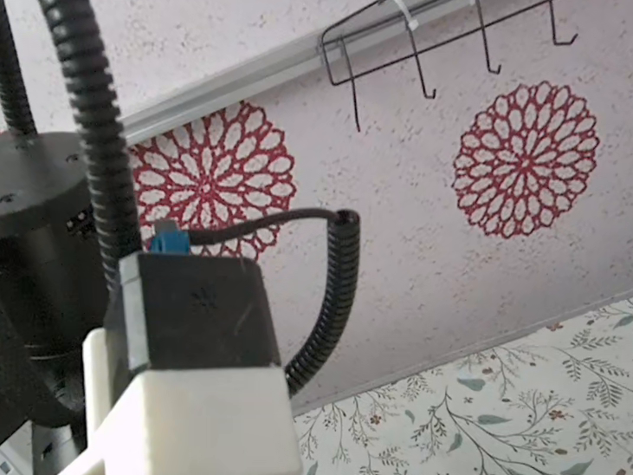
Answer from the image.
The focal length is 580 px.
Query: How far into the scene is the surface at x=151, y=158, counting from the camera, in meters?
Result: Around 0.659 m.
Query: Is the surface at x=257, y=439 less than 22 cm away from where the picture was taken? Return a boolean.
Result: True
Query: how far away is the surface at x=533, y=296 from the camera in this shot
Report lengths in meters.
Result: About 0.808 m from the camera.
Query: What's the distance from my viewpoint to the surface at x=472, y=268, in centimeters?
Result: Estimated at 77.9 cm.
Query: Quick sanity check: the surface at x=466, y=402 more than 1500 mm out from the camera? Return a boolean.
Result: False
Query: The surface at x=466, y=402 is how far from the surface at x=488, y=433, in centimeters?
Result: That's roughly 5.1 cm.
